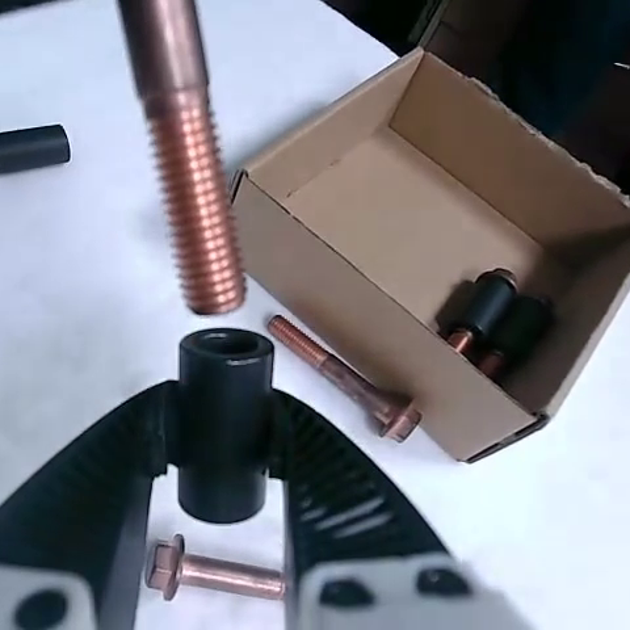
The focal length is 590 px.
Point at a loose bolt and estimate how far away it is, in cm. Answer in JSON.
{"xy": [211, 574], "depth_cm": 20.1}
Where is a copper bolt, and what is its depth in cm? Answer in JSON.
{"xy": [189, 198], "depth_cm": 9.3}
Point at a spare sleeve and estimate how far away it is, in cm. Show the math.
Location: (29, 148)
Edges: (26, 129), (31, 169)
Apparent size = sqrt((31 - 26)^2 + (169 - 129)^2) = 40 px
True size: about 1.8 cm
Distance from the camera = focal length * true size / apparent size = 590 * 1.8 / 40 = 26.6 cm
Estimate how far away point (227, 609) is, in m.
0.20
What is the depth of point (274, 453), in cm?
12.1
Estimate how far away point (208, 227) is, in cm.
9.4
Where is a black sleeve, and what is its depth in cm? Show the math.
Location: (222, 389)
Edges: (215, 522), (231, 329)
Apparent size = sqrt((231 - 215)^2 + (522 - 329)^2) = 194 px
True size: about 4.1 cm
Distance from the camera = focal length * true size / apparent size = 590 * 4.1 / 194 = 12.5 cm
